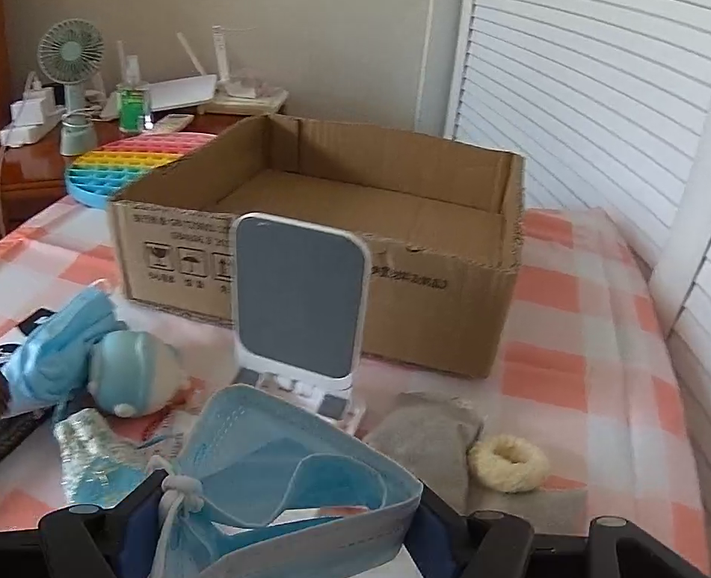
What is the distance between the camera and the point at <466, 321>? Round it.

About 30 cm.

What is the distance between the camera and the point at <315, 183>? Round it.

About 54 cm.

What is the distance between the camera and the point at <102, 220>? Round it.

About 47 cm.

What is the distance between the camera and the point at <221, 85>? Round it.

About 95 cm.

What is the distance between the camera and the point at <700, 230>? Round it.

About 40 cm.

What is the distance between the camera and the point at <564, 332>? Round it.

About 38 cm.

